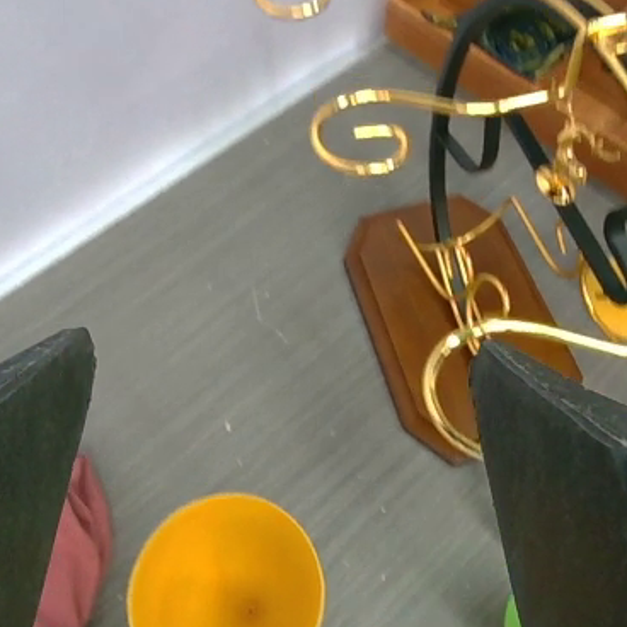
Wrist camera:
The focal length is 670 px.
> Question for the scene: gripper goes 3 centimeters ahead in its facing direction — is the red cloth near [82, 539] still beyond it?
yes
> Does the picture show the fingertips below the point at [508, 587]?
no
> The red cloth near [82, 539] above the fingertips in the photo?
no
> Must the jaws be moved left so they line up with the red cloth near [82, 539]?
yes
